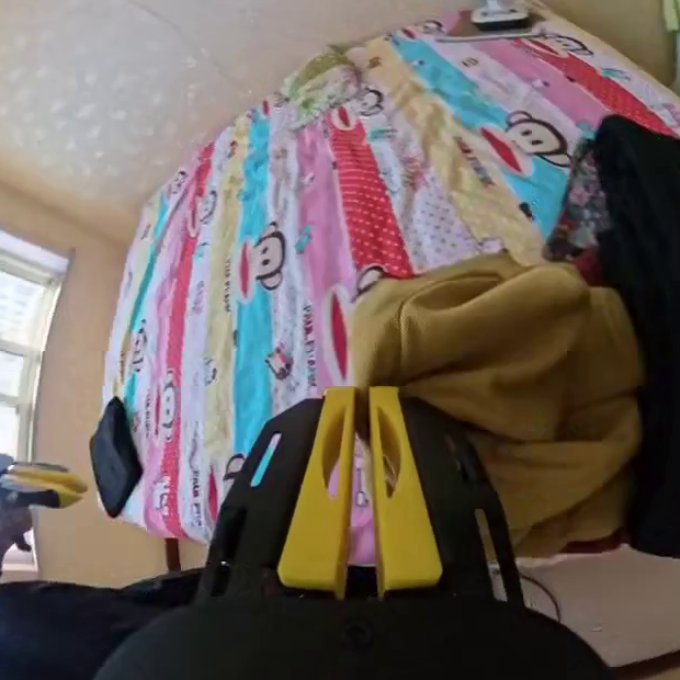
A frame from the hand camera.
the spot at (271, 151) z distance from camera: 1.14 m
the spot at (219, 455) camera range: 0.79 m
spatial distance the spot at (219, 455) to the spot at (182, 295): 0.69 m
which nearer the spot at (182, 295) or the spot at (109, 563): The spot at (182, 295)
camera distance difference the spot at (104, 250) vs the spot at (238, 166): 0.76 m
